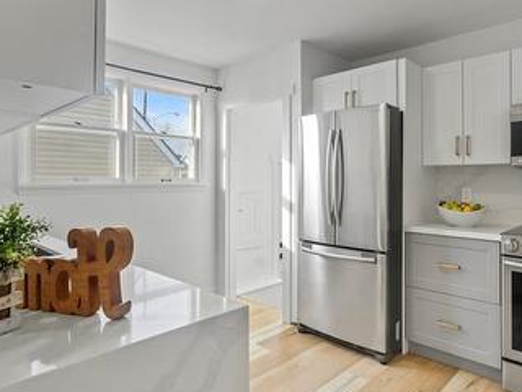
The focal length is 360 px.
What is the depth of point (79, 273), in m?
0.869
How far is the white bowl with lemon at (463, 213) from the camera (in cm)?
259.4
